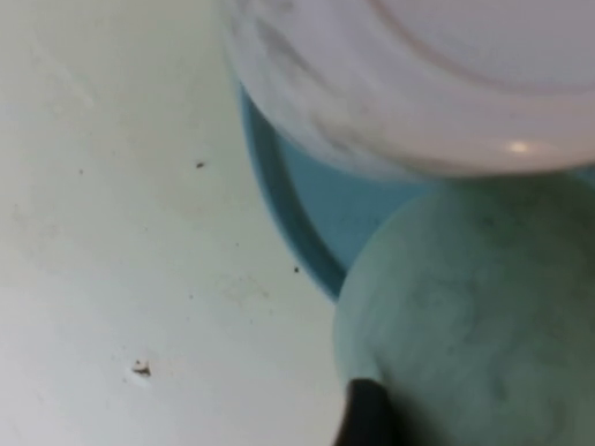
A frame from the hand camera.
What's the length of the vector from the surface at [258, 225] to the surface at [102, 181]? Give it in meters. 0.054 m
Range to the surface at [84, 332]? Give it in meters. 0.247 m
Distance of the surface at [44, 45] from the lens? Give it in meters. 0.227 m
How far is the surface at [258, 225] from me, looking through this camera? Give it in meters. 0.233 m
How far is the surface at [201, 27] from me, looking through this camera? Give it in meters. 0.221 m
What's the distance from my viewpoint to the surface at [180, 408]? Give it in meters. 0.250 m
